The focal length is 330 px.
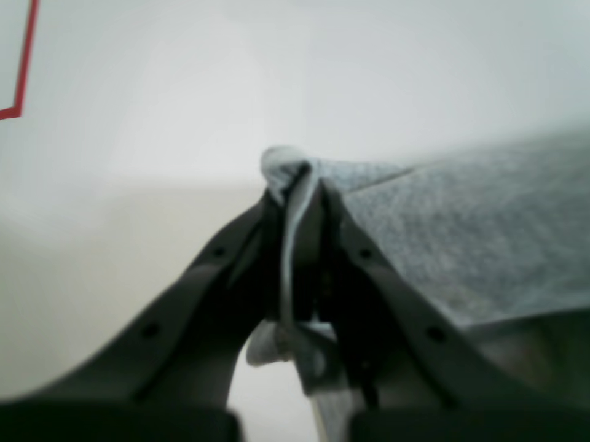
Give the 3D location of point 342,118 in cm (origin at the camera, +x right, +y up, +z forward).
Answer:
(3.0, 6.4, 20.8)

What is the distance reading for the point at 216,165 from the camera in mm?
225

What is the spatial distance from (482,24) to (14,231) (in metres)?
0.37

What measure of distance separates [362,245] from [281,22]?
0.21 meters

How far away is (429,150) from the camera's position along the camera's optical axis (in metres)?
0.19

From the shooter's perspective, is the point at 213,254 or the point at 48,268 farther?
the point at 48,268

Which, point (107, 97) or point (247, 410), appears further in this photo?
point (107, 97)

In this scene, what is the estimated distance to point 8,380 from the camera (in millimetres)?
243

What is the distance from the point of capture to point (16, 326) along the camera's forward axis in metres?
0.25

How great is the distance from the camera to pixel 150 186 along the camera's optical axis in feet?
0.77

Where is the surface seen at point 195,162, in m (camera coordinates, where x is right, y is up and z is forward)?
(-0.068, 0.040, 0.230)

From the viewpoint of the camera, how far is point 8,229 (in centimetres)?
26.6

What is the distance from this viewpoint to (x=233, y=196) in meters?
0.22

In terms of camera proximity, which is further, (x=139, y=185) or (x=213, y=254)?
(x=139, y=185)

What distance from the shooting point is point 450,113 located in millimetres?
194

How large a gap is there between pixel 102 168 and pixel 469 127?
0.827 ft

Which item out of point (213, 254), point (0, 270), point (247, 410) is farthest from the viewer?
point (0, 270)

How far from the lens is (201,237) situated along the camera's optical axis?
21.8 cm

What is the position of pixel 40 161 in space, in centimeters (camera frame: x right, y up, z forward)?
(-20.7, 4.9, 27.0)

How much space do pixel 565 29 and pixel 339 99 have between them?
0.437 ft

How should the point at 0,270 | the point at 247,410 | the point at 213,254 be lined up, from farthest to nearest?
the point at 0,270 → the point at 247,410 → the point at 213,254

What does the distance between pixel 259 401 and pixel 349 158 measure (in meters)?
0.15

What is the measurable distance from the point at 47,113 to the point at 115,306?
18.0 centimetres
